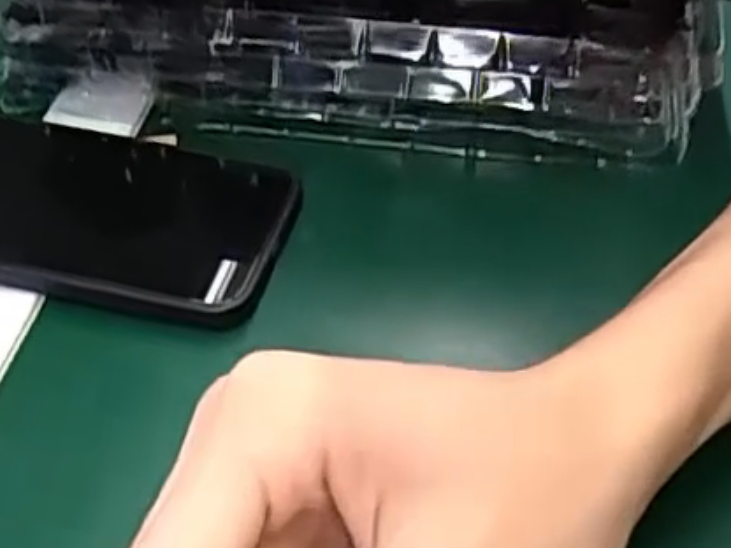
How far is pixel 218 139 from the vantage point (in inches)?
16.45

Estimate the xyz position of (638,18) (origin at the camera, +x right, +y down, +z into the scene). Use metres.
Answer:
(0.101, -0.094, 0.374)

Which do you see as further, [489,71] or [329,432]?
[489,71]

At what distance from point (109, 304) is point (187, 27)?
0.114 m

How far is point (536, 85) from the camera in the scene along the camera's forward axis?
372 millimetres

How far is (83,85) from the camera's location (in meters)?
0.419

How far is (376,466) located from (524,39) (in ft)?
0.671

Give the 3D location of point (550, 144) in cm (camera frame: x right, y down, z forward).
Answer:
(7.2, -5.0, 39.4)

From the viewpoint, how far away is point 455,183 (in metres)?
0.417

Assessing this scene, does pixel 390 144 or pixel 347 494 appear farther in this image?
pixel 390 144

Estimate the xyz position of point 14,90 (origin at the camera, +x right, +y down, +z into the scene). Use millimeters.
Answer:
(-144, -75, 421)

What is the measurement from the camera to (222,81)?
0.401 meters

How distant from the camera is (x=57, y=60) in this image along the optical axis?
0.412m

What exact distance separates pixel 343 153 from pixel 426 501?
0.222 m

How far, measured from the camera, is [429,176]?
1.363 ft

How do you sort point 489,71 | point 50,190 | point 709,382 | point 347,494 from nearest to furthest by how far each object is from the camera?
1. point 347,494
2. point 709,382
3. point 489,71
4. point 50,190

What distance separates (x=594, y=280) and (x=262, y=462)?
0.275 m

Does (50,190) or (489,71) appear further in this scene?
(50,190)

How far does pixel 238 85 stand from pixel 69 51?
72 millimetres

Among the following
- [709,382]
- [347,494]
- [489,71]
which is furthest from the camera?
[489,71]

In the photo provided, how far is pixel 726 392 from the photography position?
10.36 inches

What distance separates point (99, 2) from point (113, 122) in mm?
52

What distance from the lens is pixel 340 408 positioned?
0.700ft
